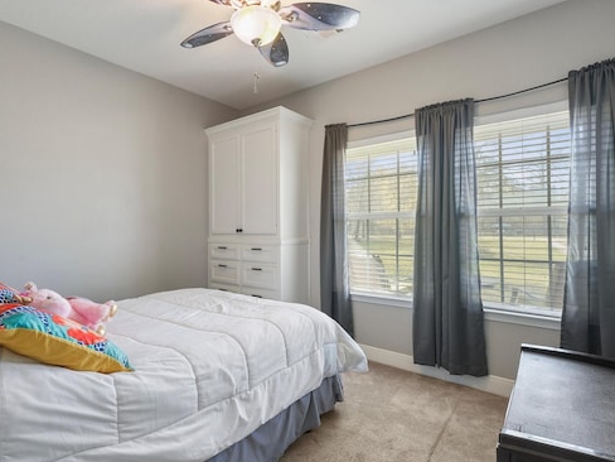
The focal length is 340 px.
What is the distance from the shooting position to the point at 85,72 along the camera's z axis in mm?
2635

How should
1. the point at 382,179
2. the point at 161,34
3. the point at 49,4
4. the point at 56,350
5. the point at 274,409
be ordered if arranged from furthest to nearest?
the point at 382,179 > the point at 161,34 > the point at 49,4 > the point at 274,409 > the point at 56,350

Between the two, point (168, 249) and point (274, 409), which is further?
point (168, 249)

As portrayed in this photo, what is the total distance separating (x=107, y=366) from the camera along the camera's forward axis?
1068 mm

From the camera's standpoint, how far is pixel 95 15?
2209 mm

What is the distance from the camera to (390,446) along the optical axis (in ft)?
5.99

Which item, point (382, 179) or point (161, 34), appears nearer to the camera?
point (161, 34)

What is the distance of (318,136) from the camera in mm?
3406

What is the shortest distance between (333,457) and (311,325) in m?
0.66

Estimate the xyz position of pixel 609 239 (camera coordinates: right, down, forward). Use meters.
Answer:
(1.74, 0.05, 2.11)

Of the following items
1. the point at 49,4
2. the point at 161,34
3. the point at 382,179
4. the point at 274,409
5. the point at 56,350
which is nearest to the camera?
the point at 56,350

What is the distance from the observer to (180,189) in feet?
11.0

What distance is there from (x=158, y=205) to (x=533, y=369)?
119 inches

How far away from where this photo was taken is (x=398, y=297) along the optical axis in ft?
9.75

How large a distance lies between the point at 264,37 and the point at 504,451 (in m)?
1.92

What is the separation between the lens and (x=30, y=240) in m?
2.29

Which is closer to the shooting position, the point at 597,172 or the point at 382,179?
the point at 597,172

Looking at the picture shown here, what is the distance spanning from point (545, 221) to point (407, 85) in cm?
147

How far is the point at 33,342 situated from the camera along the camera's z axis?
936 mm

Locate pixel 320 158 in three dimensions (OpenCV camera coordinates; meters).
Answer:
(0.12, -0.72, 3.39)

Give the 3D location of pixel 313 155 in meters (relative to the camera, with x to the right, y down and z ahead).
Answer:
(0.04, -0.75, 3.43)

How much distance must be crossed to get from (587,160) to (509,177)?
16.8 inches

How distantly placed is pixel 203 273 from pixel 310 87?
224cm
